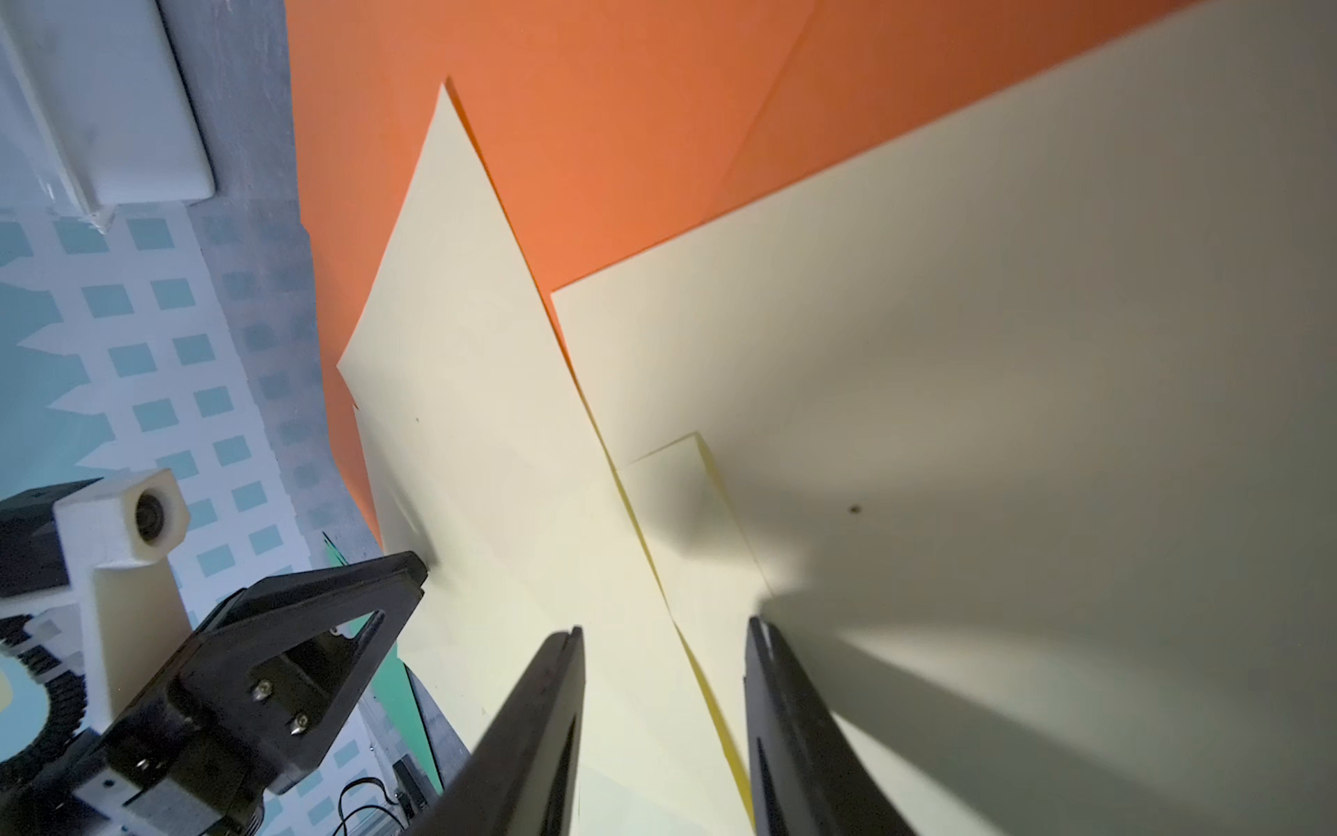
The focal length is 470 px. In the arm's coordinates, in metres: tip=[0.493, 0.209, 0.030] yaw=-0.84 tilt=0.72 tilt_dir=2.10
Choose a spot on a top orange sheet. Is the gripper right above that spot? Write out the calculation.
Top orange sheet: pixel (647, 111)
Where the gripper would land: (705, 626)
Offset right in the picture ≈ -0.014 m
Offset up in the picture ≈ 0.097 m
Picture right, in the arm's axes = (cos(yaw), sin(yaw)) = (cos(-0.84), sin(-0.84)) = (0.667, -0.745)
Picture up, in the arm's axes = (-sin(yaw), cos(yaw)) = (0.745, 0.667)
Move = offset right × picture right + offset up × picture up = -0.014 × (0.667, -0.745) + 0.097 × (0.745, 0.667) = (0.063, 0.075) m
Goal = tip + move = (0.493, 0.209) + (0.063, 0.075) = (0.556, 0.284) m
Distance to move = √(0.063² + 0.075²) = 0.098 m
Lined up (within 0.02 m)? 0.098 ≥ 0.02, so no
